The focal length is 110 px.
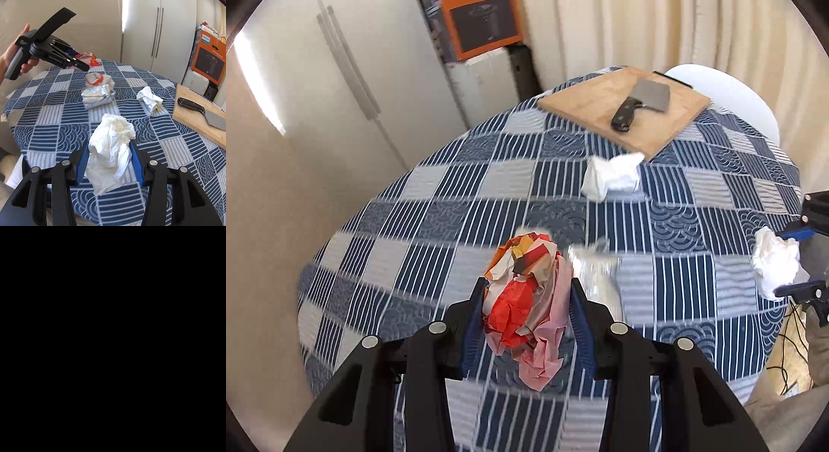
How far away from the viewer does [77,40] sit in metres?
0.55

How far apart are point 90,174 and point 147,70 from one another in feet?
5.31

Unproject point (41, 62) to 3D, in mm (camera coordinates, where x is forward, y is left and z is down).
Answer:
(429, 372, -275)

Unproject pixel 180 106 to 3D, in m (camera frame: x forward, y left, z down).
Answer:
(0.288, -0.213, -0.021)

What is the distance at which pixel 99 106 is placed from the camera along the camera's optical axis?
0.29m

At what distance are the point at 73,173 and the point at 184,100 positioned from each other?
1.110 feet

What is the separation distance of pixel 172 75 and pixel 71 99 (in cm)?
147.3

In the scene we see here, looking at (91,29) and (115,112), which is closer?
(115,112)

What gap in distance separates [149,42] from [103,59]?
1.03 metres

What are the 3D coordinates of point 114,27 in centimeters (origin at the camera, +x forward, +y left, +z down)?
(79.7, -2.7, -83.8)

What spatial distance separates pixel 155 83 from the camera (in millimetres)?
416

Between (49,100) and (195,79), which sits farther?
(195,79)

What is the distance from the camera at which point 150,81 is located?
0.42m

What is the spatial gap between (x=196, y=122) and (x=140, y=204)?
0.884 ft

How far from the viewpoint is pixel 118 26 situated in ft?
2.75

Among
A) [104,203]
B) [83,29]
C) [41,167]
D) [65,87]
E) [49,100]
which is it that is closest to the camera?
[104,203]

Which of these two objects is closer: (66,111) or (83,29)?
(66,111)

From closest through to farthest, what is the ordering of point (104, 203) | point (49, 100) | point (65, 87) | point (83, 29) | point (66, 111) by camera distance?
point (104, 203) < point (66, 111) < point (49, 100) < point (65, 87) < point (83, 29)

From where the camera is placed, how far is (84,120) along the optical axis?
0.822ft

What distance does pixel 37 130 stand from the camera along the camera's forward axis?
0.695ft

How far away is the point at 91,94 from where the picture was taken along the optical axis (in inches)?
9.90

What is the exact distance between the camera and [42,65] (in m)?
0.44

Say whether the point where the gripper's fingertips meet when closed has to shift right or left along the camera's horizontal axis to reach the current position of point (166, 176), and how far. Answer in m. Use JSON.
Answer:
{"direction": "right", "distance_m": 0.046}

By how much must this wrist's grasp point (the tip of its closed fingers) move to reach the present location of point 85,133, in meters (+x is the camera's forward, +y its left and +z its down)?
(0.093, 0.054, 0.004)

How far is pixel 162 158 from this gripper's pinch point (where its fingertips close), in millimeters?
132

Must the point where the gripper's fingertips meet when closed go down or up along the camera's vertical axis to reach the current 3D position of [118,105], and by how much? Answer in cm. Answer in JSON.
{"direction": "up", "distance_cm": 6.1}

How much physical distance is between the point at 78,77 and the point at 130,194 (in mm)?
435
